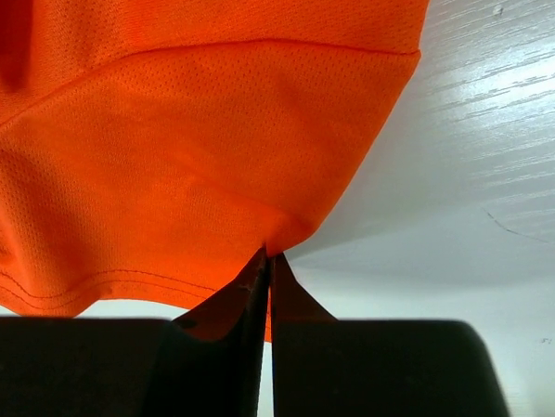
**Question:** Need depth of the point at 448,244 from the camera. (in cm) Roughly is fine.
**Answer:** The depth is 13 cm.

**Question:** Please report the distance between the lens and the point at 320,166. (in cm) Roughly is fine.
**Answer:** Close to 11 cm.

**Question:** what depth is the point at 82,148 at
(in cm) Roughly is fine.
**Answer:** 12 cm from the camera.

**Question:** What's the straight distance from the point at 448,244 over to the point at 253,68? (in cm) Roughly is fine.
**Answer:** Around 9 cm.

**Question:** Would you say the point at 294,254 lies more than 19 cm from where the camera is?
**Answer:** No

